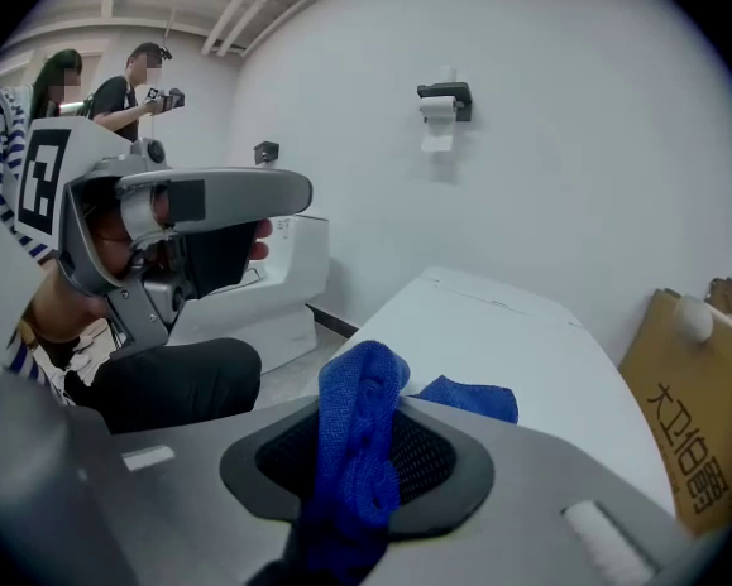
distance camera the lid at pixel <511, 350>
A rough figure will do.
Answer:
The depth is 21 cm.
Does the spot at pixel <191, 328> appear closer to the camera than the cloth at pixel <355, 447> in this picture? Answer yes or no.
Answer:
no
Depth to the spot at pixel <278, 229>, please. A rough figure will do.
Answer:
I'd say 67 cm.
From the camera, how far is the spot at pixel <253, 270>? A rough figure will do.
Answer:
Its depth is about 56 cm.
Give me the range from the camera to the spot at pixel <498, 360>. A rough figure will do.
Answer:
The depth is 19 cm.
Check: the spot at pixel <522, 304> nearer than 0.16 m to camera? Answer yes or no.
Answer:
no
